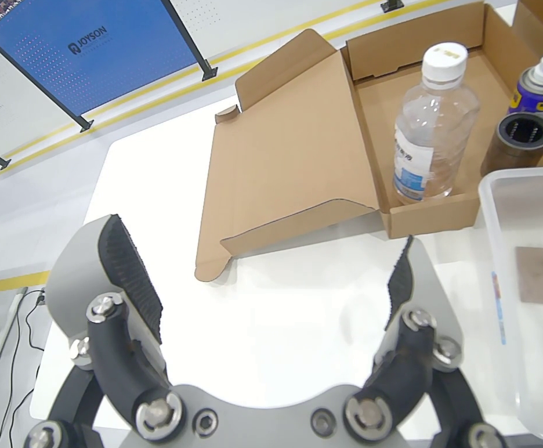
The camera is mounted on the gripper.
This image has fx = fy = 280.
sensor-to-spot at pixel column 236, row 68 distance: 2.23 m
depth to the spot at pixel column 433, row 82: 0.20 m
the spot at pixel column 58, row 252 depth value: 1.88 m
est. distance the spot at pixel column 173, row 46 to the spot at pixel column 236, row 68: 0.55 m
est. distance the spot at pixel column 433, row 82 to the spot at pixel column 209, row 78: 2.47 m
the spot at pixel column 209, row 78 depth: 2.31 m
